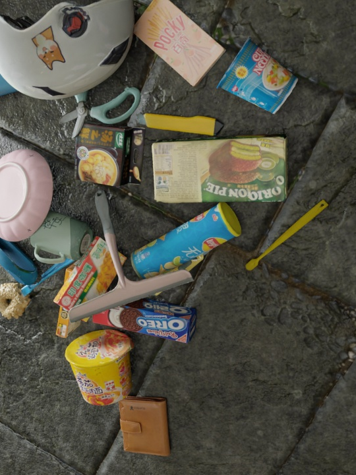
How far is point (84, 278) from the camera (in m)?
1.196
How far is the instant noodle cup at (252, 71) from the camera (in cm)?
102.9
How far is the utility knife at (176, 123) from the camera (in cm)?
112.9
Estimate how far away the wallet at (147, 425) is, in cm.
132.1
